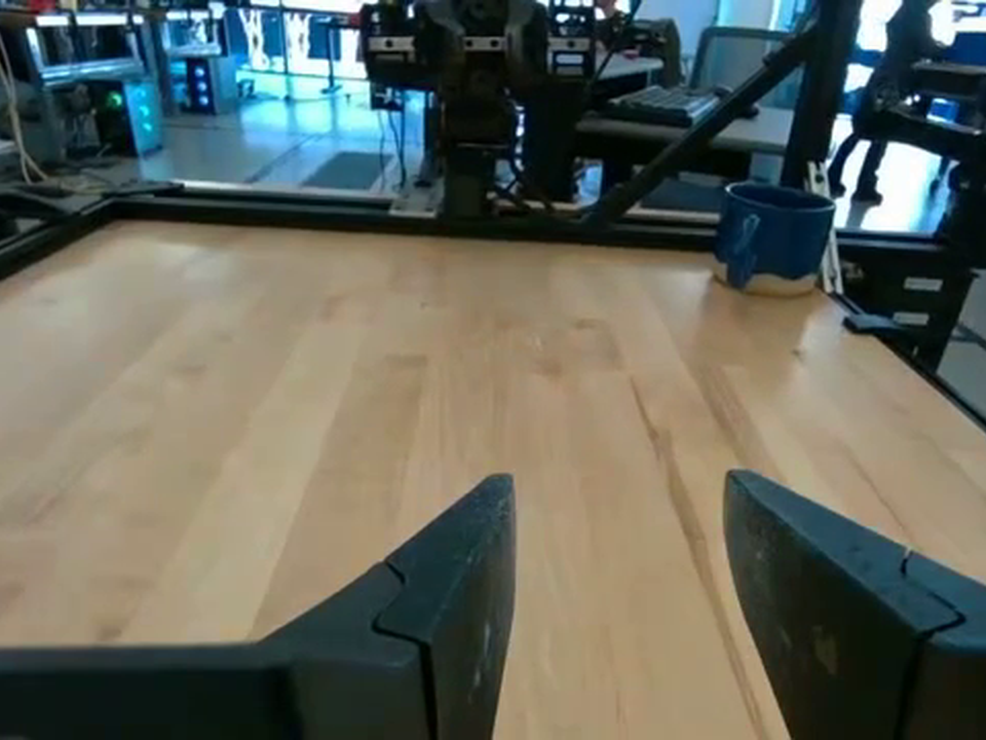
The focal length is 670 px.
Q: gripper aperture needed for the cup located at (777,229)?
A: It measures about 9.9 cm.
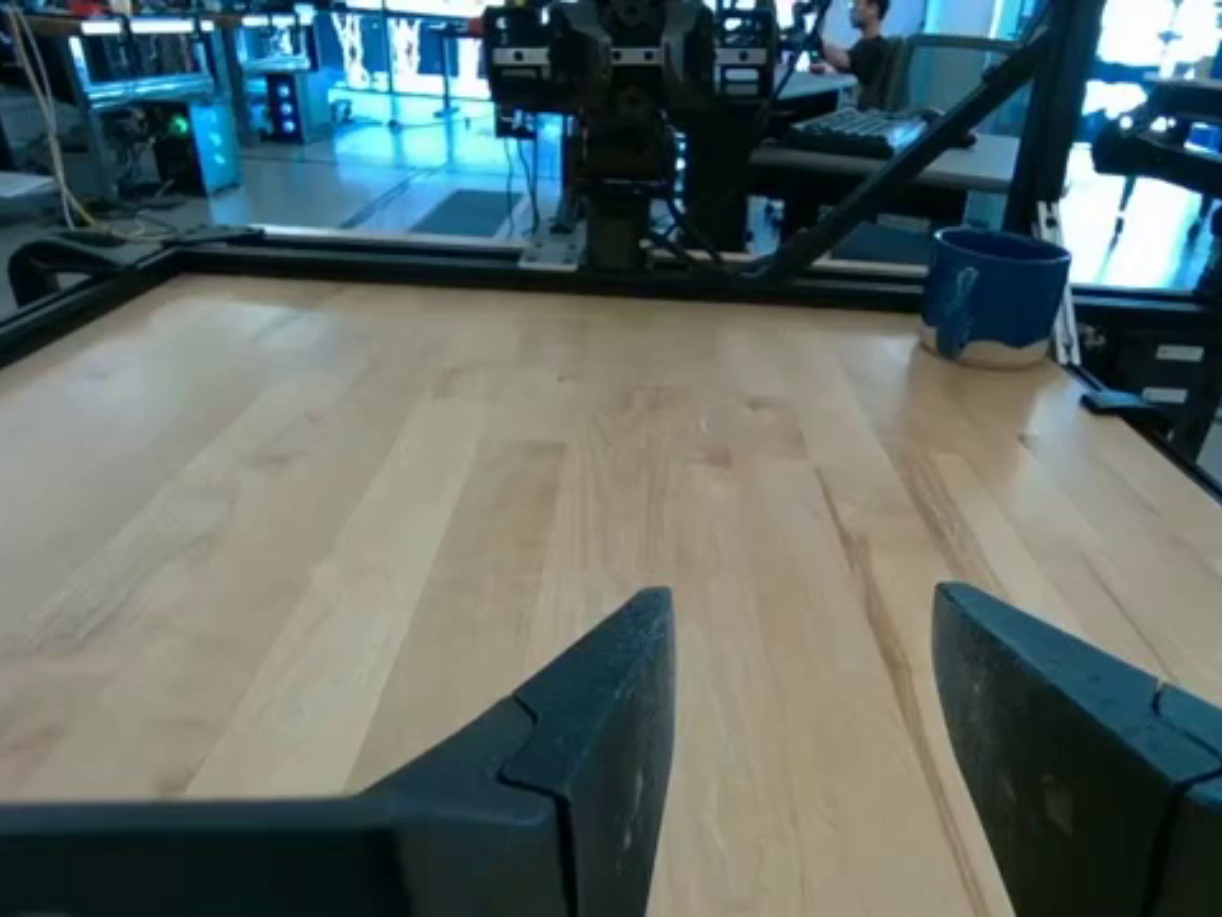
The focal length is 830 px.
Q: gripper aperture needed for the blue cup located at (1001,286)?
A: It measures about 9.9 cm.
